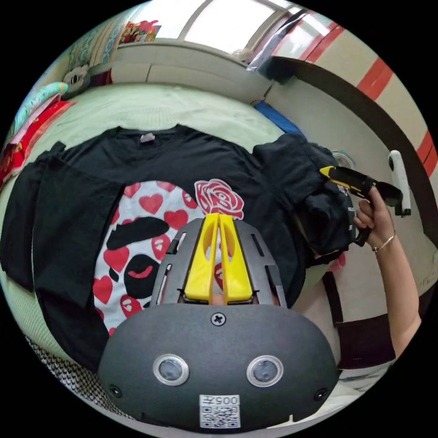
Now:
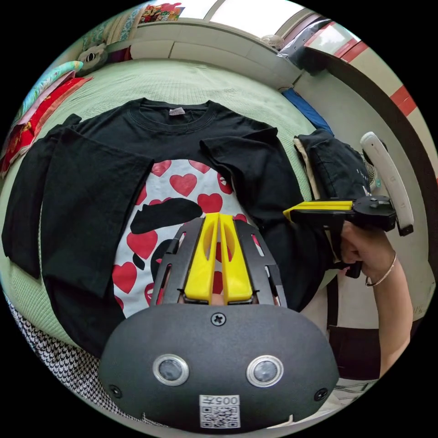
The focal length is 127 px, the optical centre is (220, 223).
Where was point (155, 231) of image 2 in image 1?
[127, 247]
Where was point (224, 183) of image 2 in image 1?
[189, 199]
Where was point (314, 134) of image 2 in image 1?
[278, 140]
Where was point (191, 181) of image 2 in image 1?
[158, 200]
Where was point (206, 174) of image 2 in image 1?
[172, 192]
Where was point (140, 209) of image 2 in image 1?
[114, 228]
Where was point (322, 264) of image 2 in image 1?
[301, 263]
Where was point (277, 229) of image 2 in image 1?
hidden
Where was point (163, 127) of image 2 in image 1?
[134, 153]
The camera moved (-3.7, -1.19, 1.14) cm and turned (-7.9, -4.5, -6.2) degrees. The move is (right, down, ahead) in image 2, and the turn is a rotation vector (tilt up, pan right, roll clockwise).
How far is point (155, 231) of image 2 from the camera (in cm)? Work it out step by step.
Match in image 1: (127, 247)
Lens distortion: too large to triangulate
Estimated depth ≈ 14.9 cm
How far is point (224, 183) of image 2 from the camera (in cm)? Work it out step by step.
Match in image 1: (189, 199)
Lens distortion: small
Corrected for the turn = (189, 199) rotated by (7.9, 4.5, 6.2) degrees = (202, 178)
Shift in x = 202 - 224 = -22 px
Pixels from centre = 202 - 220 = -18 px
Depth = (focal length × move right - pixels from centre × move ahead) / shift = (127 × (-3.7) - (-18) × 1.14) / (-22) = (-469.9 - (-20.52)) / (-22) = -449.38 / (-22) = 20.4 cm
